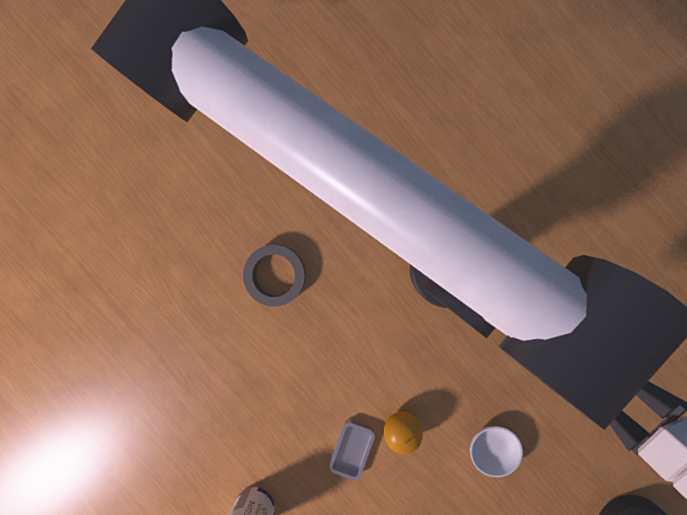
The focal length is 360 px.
**Question:** Compare pixel 60,112 with pixel 424,247: which one is closer to the camera?
**Answer:** pixel 424,247

**Question:** Looking at this photo, what's the depth of the bowl at 495,451? Measure in cm. Number only.
**Answer:** 65.5

**Question:** What's the distance from my viewpoint to pixel 586,382? Measure in cm. Number only.
**Answer:** 27.1

**Question:** Estimate, in the real 3D scene, the distance from the tray at 352,449 to the bowl at 495,451. Measure in cm. Number only.
**Answer:** 25.8

**Question:** How far off is the tray at 352,449 from whoever took this picture? Measure in cm. Number only.
**Answer:** 66.8

**Question:** Depth estimate for pixel 636,249, please. Measure in cm. Number only.
**Answer:** 63.3

**Question:** Please determine how far apart pixel 60,112 and pixel 636,249 are. Measure in cm. Number only.
**Answer:** 106.5

